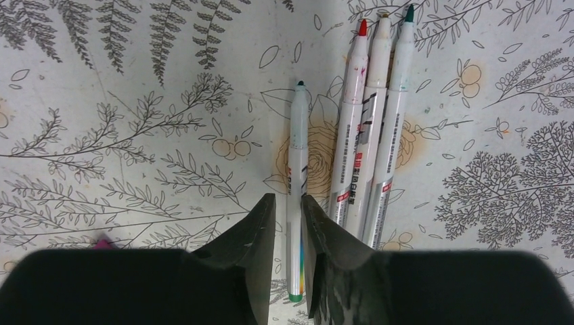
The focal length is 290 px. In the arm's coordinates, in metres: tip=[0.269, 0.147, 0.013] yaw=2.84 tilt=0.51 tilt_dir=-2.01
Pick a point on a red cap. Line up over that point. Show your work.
Red cap: at (363, 22)
Where the gripper would land: (287, 195)
Gap right in the image ≈ 0.035 m
Gap up in the image ≈ 0.084 m
Image right, in the arm's axes = (cos(yaw), sin(yaw)) = (cos(2.84), sin(2.84)) = (-0.955, 0.297)
Image up, in the arm's axes = (-sin(yaw), cos(yaw)) = (-0.297, -0.955)
Move = gap right × image right + gap up × image up = 0.035 × (-0.955, 0.297) + 0.084 × (-0.297, -0.955) = (-0.058, -0.070) m
Goal = tip + move = (0.269, 0.147) + (-0.058, -0.070) = (0.211, 0.077) m
Length of the move = √((-0.058)² + (-0.070)²) = 0.091 m
Already lined up (within 0.02 m)? 0.091 ≥ 0.02, so no
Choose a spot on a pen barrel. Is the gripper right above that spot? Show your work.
Pen barrel: at (376, 94)
Where the gripper would land: (287, 195)
Gap right in the image ≈ 0.041 m
Gap up in the image ≈ 0.053 m
Image right, in the arm's axes = (cos(yaw), sin(yaw)) = (cos(2.84), sin(2.84)) = (-0.955, 0.297)
Image up, in the arm's axes = (-sin(yaw), cos(yaw)) = (-0.297, -0.955)
Move = gap right × image right + gap up × image up = 0.041 × (-0.955, 0.297) + 0.053 × (-0.297, -0.955) = (-0.055, -0.038) m
Goal = tip + move = (0.269, 0.147) + (-0.055, -0.038) = (0.214, 0.109) m
Length of the move = √((-0.055)² + (-0.038)²) = 0.067 m
Lined up (within 0.02 m)? 0.067 ≥ 0.02, so no
